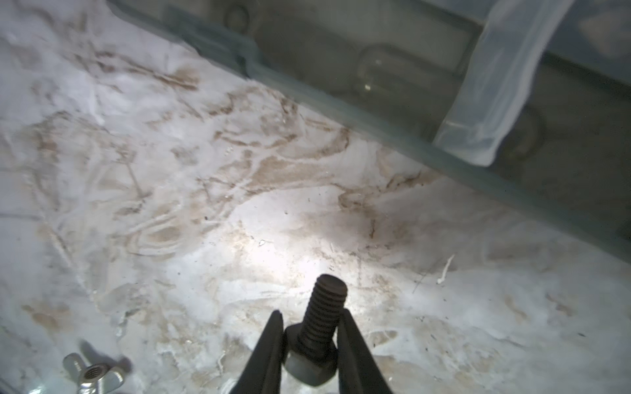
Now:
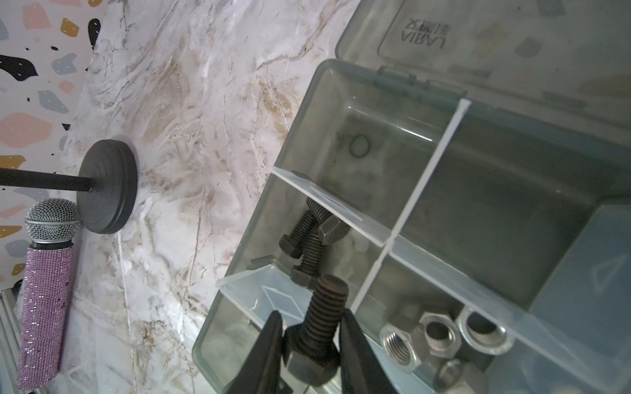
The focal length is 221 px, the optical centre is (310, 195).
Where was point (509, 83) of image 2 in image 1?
out of view
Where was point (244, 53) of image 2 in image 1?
out of view
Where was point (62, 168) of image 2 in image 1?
out of view
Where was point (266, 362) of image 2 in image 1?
on the gripper
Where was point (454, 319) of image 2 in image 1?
out of view
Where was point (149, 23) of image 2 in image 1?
out of view
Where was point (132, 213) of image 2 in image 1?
out of view
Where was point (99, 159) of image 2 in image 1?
out of view
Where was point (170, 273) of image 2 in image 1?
[56, 32]
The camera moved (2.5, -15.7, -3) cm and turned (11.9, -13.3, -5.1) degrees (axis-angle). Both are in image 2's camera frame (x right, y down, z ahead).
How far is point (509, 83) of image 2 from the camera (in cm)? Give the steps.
Match in image 1: out of view, so can't triangulate
Depth ≈ 12.5 cm
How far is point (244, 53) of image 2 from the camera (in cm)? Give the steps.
Match in image 1: out of view, so can't triangulate
Depth ≈ 21.0 cm
